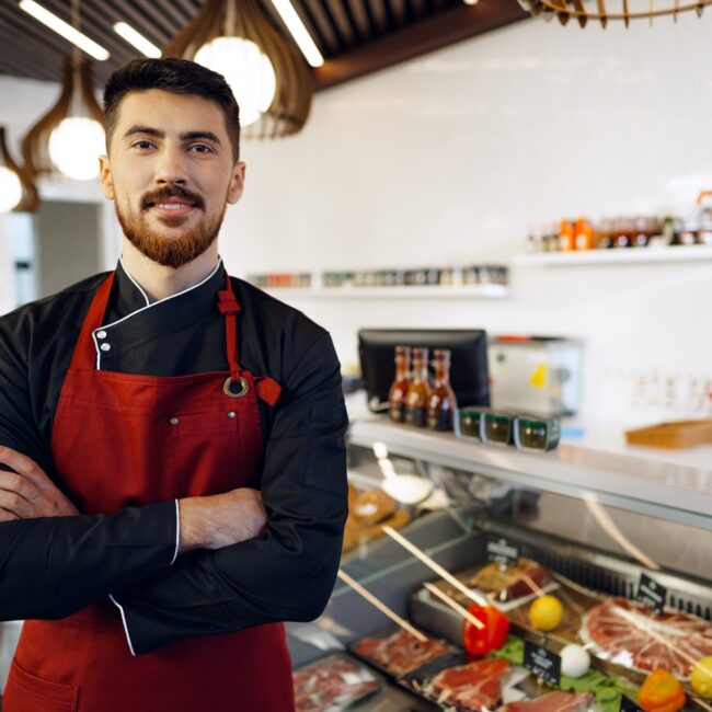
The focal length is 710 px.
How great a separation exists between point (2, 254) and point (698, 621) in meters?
6.95

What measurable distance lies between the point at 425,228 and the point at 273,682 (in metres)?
3.92

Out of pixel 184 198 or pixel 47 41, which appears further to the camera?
pixel 47 41

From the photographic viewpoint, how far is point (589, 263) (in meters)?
4.06

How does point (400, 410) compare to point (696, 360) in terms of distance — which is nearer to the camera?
point (400, 410)

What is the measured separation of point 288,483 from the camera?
1278 millimetres

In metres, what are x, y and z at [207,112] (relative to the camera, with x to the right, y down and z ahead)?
(-0.28, -0.46, 1.34)

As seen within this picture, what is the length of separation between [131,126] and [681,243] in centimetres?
294

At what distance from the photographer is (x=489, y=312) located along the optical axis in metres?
4.68

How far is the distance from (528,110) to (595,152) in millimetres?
560

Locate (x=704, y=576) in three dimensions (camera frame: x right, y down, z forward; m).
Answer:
(0.88, 0.56, 1.80)

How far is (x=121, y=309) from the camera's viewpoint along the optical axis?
142cm

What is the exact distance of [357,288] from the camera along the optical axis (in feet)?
17.0

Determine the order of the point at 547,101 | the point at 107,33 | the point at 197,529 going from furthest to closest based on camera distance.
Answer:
1. the point at 107,33
2. the point at 547,101
3. the point at 197,529

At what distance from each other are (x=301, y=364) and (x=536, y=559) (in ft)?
4.04

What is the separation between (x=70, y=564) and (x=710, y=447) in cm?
234

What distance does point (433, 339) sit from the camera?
7.99 ft

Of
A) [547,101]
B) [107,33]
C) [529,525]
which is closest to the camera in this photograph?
[529,525]

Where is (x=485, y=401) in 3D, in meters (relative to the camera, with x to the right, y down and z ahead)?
(0.45, 0.16, 2.46)

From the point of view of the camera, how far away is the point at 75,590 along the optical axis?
1.16 m

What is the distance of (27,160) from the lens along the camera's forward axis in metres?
4.13

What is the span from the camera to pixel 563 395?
3.92m

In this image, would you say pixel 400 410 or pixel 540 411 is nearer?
pixel 400 410
